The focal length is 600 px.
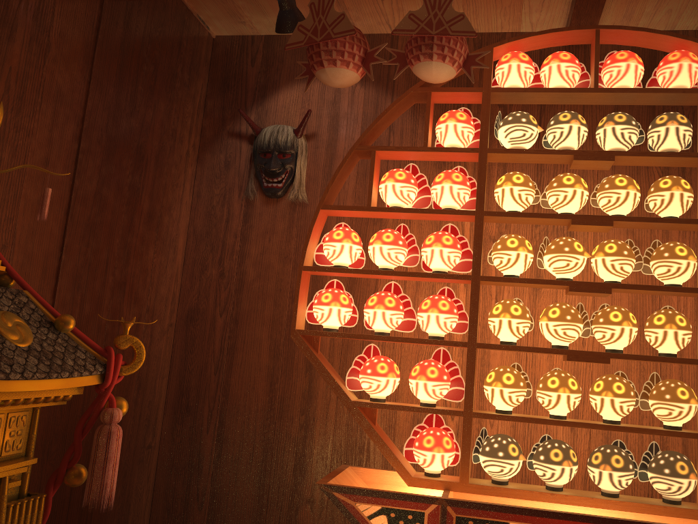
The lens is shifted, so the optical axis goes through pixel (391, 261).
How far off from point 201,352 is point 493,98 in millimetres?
1701

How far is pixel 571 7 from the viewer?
251 cm

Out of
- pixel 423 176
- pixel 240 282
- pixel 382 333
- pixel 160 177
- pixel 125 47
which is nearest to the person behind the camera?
pixel 382 333

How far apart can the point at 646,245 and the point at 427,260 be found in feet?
3.49

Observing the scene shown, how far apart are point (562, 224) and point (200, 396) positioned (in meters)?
1.76

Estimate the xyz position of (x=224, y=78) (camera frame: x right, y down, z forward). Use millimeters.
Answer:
(-823, -908, 2977)

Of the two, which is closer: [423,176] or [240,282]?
[423,176]

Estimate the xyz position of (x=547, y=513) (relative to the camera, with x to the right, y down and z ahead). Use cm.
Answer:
(45, 72, 172)

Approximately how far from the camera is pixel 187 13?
276 cm

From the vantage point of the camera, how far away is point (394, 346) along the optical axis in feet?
8.62

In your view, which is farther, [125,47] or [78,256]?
[125,47]

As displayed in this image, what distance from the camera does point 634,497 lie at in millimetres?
1877

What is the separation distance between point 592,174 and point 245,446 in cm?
193

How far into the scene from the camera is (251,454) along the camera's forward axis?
265cm

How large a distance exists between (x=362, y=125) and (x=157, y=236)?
1.05 m

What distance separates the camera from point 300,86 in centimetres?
290

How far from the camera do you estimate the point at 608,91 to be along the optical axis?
203cm

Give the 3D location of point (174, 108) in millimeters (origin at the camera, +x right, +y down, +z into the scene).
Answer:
(-970, -687, 2694)

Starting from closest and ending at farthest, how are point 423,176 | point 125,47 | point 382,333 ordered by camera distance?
point 382,333 → point 423,176 → point 125,47

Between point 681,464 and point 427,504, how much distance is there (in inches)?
30.4

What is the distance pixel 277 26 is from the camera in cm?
239

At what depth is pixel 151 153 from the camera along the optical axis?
254cm

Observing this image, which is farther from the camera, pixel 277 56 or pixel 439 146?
pixel 277 56
